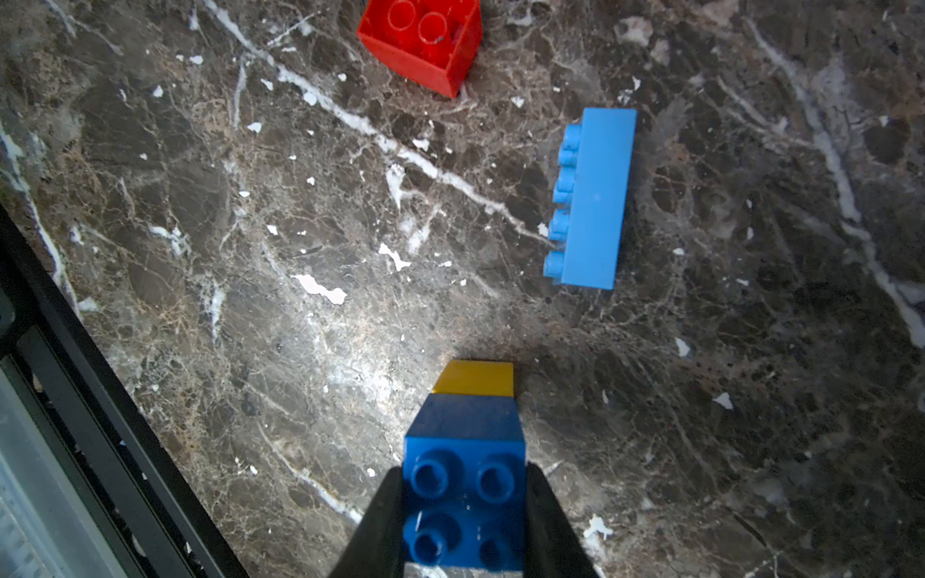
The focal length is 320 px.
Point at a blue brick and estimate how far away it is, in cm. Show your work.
Position in the image: (595, 153)
Edges: (554, 191), (625, 200)
Span in the image = √((625 - 554)² + (200 - 191)²) = 72 px
Physical span ≈ 2.7 cm
Depth = focal length · physical span / span in the image = 320 · 2.7 / 72 = 12.0 cm
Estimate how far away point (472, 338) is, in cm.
16.4
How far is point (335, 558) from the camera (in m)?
0.178
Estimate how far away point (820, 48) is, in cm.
13.8
